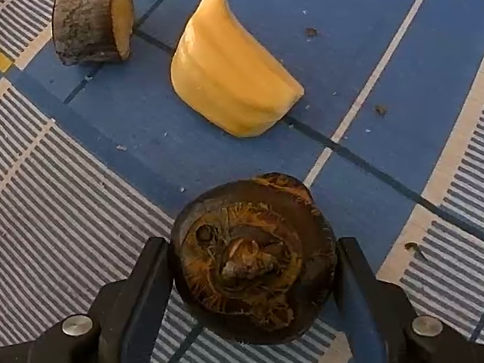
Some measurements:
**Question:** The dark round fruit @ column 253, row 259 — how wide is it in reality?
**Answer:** Somewhere near 4.5 cm.

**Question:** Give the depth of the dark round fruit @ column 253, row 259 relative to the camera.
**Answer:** Roughly 9.8 cm.

